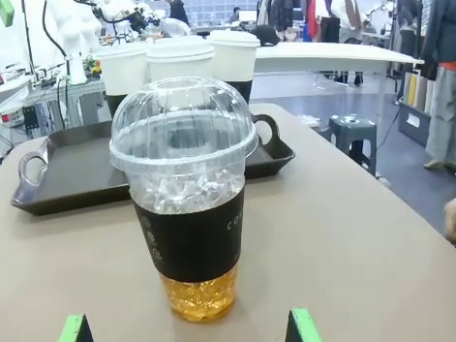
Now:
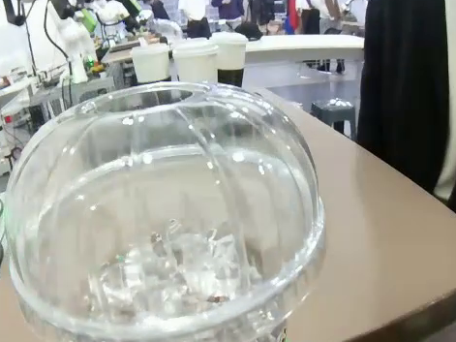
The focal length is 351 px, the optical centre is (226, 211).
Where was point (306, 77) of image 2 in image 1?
[322, 87]
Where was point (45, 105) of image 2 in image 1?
[41, 106]
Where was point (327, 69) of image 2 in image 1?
[345, 81]
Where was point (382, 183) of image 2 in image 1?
[455, 293]
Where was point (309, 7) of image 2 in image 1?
[329, 15]
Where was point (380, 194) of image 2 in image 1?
[452, 317]
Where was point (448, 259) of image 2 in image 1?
out of view
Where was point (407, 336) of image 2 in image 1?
out of view
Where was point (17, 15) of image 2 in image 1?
out of view
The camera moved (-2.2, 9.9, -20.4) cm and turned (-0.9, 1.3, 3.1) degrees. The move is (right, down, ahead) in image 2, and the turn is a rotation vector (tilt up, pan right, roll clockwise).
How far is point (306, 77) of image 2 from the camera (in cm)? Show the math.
In image 1: (322, 87)
Lens distortion: too large to triangulate
Depth by eye ≈ 467.2 cm
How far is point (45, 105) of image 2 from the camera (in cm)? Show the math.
In image 1: (41, 106)
Lens distortion: too large to triangulate
Depth by eye ≈ 217.4 cm
